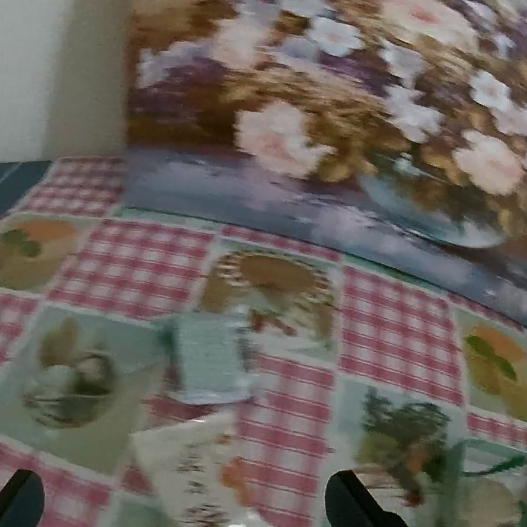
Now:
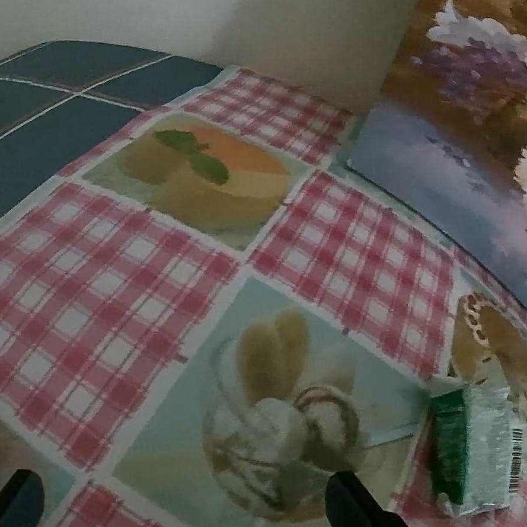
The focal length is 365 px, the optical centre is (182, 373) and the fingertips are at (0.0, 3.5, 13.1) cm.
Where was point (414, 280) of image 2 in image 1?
[167, 264]
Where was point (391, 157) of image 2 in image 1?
[148, 186]
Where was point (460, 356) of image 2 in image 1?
[209, 300]
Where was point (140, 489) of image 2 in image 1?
out of view
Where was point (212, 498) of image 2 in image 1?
[26, 423]
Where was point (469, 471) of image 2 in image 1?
[185, 368]
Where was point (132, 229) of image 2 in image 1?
out of view
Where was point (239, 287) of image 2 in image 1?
[39, 313]
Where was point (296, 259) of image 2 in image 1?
[74, 286]
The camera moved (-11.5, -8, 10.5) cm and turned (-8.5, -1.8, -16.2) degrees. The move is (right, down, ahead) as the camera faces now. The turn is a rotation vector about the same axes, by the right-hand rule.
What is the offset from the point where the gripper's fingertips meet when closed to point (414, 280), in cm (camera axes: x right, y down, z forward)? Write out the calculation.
In image 1: (167, 264)
Lens distortion: too large to triangulate
Depth by eye: about 18.9 cm
Right of the camera: about 14.5 cm
Down from the camera: about -5.8 cm
Offset = (right, down, depth) - fingertips = (14.5, -5.8, 18.9) - (0.0, 3.5, 13.1) = (14.5, -9.3, 5.8) cm
Would the fingertips close on that exact spot? no
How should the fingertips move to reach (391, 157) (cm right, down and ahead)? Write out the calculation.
In image 1: (148, 186)
Lens distortion: too large to triangulate
Depth by eye: about 20.0 cm
Right of the camera: about 15.3 cm
Down from the camera: about -15.8 cm
Offset = (right, down, depth) - fingertips = (15.3, -15.8, 20.0) - (0.0, 3.5, 13.1) = (15.3, -19.3, 6.9) cm
Would the fingertips close on that exact spot? no
